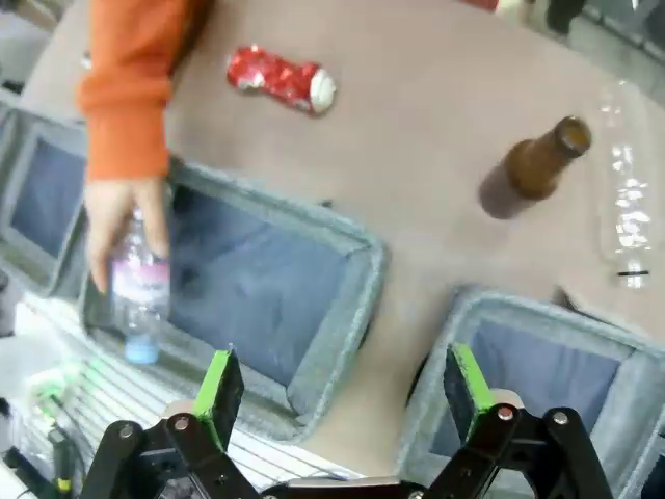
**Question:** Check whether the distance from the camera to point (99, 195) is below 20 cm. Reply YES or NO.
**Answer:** NO

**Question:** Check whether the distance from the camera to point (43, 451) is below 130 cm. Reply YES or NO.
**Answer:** YES

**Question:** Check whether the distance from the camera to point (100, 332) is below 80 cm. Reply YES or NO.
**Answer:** YES

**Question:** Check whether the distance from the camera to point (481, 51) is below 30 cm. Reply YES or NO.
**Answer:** NO

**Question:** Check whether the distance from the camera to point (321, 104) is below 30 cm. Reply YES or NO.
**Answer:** NO

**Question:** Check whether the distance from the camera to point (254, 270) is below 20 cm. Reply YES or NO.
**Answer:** NO

